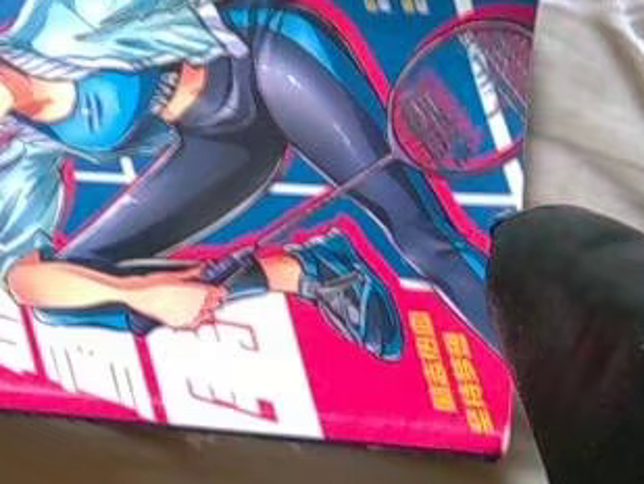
If I drew a straight line from the manga book near (180, 182) to the point at (547, 451), how long would it be? 17.3 cm
If I drew a straight line from the point at (251, 107) to the point at (424, 172), how long would it be? 5.4 cm
If I drew a straight line from the point at (419, 105) to the point at (326, 434), how long would it be? 10.0 cm
